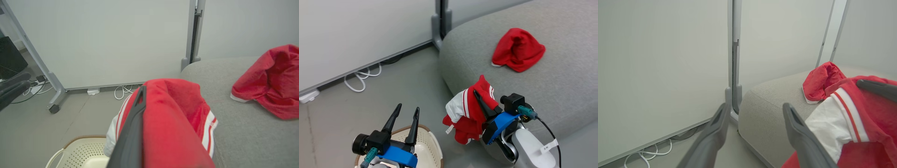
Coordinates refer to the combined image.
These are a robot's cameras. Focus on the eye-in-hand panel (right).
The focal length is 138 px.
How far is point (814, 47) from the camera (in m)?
1.301
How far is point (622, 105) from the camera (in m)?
0.478
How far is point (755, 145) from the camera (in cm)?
55.1
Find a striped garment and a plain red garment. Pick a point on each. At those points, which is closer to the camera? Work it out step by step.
Striped garment: at (876, 132), depth ≈ 15.2 cm
Plain red garment: at (820, 78), depth ≈ 40.6 cm
Compare the depths: 15.2 < 40.6
Closer: striped garment
